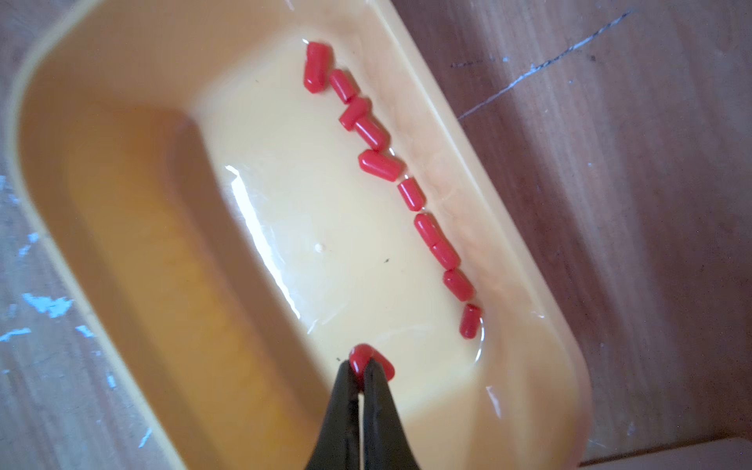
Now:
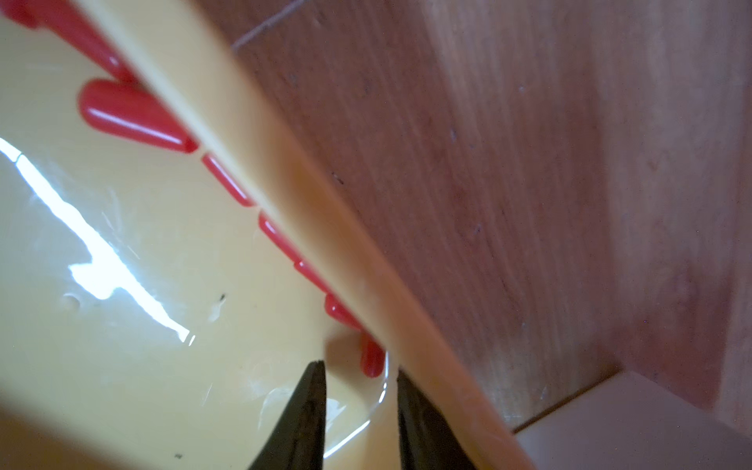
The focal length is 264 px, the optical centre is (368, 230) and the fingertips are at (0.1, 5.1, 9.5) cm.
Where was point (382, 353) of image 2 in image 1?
[476, 320]
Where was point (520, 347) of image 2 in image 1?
[599, 367]
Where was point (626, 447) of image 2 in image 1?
out of view
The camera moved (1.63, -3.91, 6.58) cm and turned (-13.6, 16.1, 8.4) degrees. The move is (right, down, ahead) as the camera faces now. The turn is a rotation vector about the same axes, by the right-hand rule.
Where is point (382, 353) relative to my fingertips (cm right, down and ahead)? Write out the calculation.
In image 1: (476, 320)
Lens distortion: small
Without the rotation = (476, 320) rotated by (13.6, -16.1, -8.4) degrees = (400, 241)
Disparity in y = 241 - 353 = -112 px
Pixels from centre = 241 - 230 = 11 px
Depth = (focal length * move down - pixels from centre * move ahead) / disparity = (264 * (-3.91) - 11 * 6.58) / (-112) = (-1032.24 - 72.38) / (-112) = -1104.62 / (-112) = 9.9 cm
Right of the camera: about 0.5 cm
Down from the camera: about 4.3 cm
Offset = (right, down, depth) - fingertips = (0.5, 4.3, 9.9) - (0.1, 5.1, 9.5) = (0.4, -0.8, 0.4) cm
Between the fingers? maybe
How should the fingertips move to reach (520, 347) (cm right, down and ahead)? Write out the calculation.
In image 1: (599, 367)
Lens distortion: small
Without the rotation = (599, 367) rotated by (13.6, -16.1, -8.4) degrees = (491, 258)
Disparity in y = 258 - 347 = -89 px
Pixels from centre = 258 - 230 = 28 px
Depth = (focal length * move down - pixels from centre * move ahead) / disparity = (264 * (-3.91) - 28 * 6.58) / (-89) = (-1032.24 - 184.24) / (-89) = -1216.48 / (-89) = 13.7 cm
Right of the camera: about 8.0 cm
Down from the camera: about 5.7 cm
Offset = (right, down, depth) - fingertips = (8.0, 5.7, 13.7) - (0.1, 5.1, 9.5) = (7.9, 0.6, 4.2) cm
Between the fingers? no
